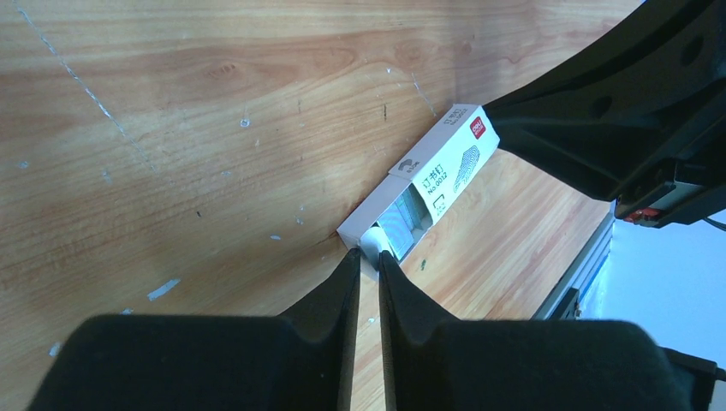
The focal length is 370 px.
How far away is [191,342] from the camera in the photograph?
0.033 metres

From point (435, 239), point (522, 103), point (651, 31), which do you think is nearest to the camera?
point (651, 31)

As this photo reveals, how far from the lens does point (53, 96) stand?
0.080 m

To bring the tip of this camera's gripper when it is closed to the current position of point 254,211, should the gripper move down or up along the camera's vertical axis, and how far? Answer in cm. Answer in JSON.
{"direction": "up", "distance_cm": 1.8}

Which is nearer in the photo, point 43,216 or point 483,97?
point 43,216

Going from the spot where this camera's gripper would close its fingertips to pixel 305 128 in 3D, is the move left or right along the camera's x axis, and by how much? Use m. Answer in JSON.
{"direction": "left", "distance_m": 0.022}

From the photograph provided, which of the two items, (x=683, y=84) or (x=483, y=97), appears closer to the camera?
(x=683, y=84)

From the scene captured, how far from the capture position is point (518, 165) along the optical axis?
10.73 inches

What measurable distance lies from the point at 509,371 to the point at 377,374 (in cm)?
17.7

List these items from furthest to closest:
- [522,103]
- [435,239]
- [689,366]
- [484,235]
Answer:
[689,366] → [484,235] → [435,239] → [522,103]

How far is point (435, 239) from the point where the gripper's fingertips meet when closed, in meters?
0.070

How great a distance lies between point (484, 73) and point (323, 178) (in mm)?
128

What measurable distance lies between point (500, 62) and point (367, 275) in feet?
0.511

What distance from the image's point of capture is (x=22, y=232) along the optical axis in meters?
0.081

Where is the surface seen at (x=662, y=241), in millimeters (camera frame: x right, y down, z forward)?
(465, 51, 581)

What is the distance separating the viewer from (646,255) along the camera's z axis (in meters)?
0.605

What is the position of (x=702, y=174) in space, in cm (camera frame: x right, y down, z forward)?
(11.6, -1.2, 12.7)

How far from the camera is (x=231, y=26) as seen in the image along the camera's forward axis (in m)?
0.104

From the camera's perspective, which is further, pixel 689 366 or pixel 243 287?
pixel 689 366

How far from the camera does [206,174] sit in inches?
4.25

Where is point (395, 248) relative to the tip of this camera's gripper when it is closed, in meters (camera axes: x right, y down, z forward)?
(0.012, -0.002, 0.007)

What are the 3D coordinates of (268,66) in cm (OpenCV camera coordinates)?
(-3.2, -4.5, 11.5)

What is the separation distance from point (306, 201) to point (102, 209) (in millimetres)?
63

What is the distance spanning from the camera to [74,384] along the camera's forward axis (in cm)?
3.1

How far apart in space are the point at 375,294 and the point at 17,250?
0.428ft

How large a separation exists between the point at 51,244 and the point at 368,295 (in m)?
0.121

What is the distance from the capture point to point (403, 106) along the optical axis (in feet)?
0.544
